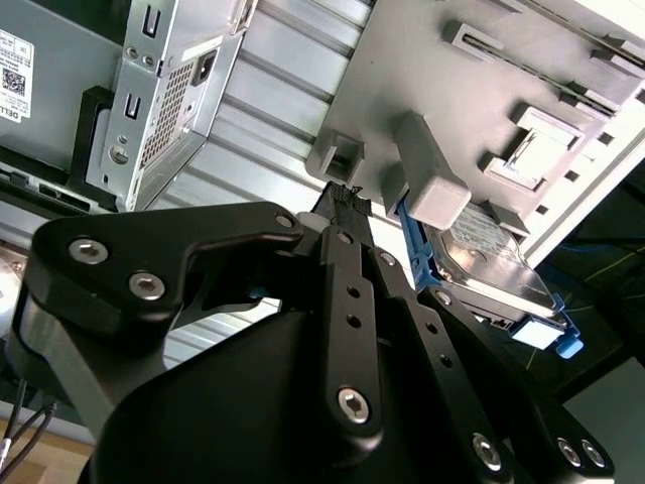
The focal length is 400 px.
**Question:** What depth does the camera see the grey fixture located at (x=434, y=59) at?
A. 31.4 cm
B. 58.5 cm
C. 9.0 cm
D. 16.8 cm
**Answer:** A

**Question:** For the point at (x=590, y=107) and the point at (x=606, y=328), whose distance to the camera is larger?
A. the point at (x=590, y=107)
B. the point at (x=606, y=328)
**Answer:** B

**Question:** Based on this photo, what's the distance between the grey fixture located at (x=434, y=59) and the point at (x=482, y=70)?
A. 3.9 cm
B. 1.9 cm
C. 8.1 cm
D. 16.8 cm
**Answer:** A

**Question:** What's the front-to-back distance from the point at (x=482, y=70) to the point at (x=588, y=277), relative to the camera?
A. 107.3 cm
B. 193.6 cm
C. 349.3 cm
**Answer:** A

